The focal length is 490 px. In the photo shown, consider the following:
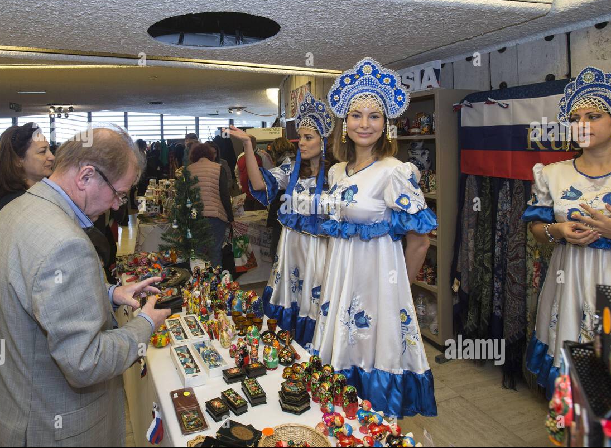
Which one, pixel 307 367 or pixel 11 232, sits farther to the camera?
pixel 307 367

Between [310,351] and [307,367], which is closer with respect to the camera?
[307,367]

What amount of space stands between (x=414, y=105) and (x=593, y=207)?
245cm

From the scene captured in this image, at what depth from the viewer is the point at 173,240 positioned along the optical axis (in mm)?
3614

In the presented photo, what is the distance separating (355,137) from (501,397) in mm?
2017

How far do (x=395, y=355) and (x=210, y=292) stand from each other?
102 centimetres

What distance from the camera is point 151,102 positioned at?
36.3 ft

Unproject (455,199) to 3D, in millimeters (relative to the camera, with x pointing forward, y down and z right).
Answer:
(3798, -191, 1166)

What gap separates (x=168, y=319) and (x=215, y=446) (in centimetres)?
127

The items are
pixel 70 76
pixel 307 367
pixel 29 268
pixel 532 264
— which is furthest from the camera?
pixel 70 76

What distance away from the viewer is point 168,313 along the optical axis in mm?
1634

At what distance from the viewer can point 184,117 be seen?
2371 cm

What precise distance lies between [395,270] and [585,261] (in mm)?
904

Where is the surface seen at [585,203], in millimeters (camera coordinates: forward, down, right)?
(2256, -95, 1301)

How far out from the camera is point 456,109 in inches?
143

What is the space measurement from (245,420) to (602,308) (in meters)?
1.18

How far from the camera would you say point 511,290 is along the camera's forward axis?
10.7 ft

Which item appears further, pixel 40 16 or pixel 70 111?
pixel 70 111

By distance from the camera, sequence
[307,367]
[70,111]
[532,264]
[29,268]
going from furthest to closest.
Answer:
[70,111], [532,264], [307,367], [29,268]

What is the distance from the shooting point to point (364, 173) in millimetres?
2507

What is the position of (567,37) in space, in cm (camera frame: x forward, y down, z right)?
(294, -112, 157)

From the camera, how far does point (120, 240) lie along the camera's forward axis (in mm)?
8999

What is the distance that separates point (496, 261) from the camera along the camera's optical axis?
11.1ft
